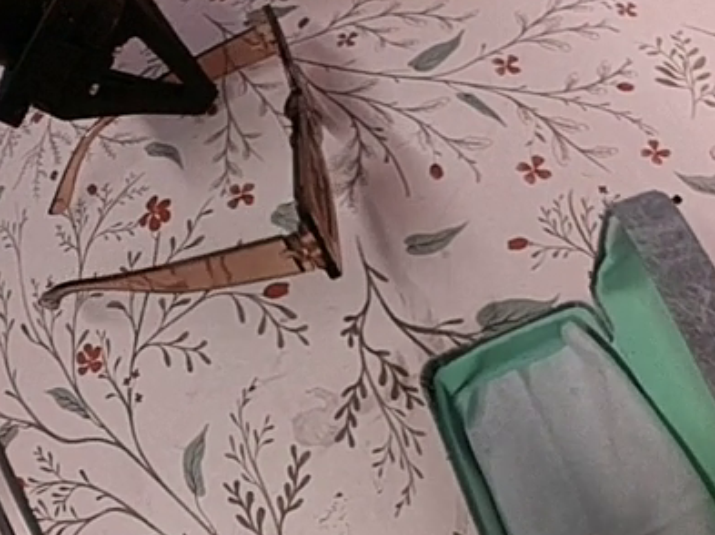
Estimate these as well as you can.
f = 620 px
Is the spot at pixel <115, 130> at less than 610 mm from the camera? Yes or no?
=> Yes
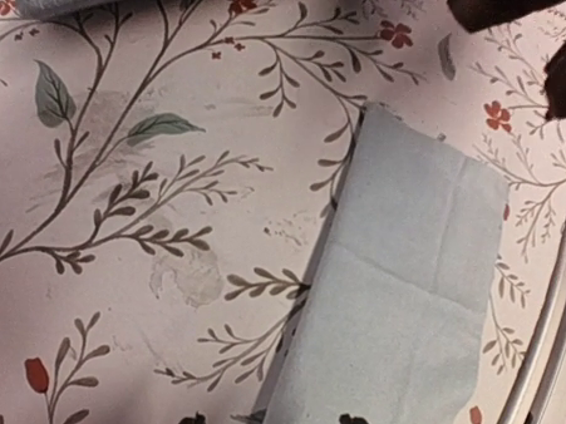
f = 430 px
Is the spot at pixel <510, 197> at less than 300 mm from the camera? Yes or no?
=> Yes
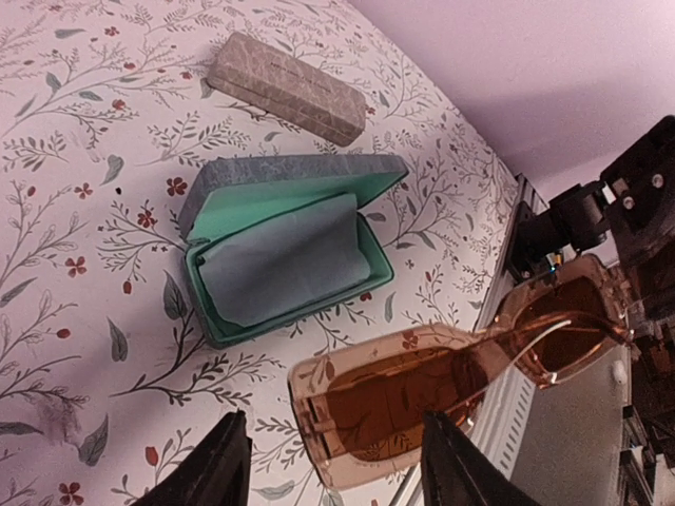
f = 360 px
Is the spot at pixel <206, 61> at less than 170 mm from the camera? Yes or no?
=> No
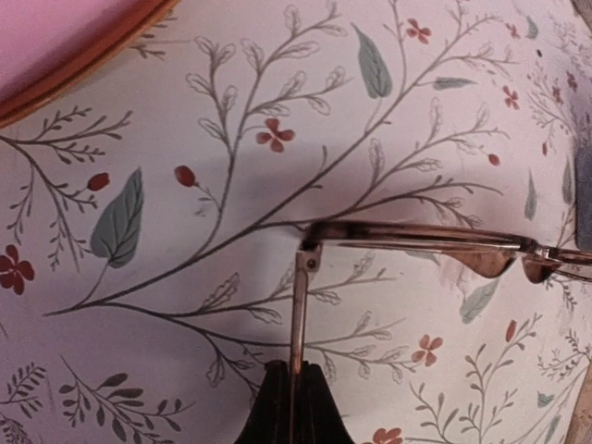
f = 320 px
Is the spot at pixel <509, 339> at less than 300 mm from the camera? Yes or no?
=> Yes
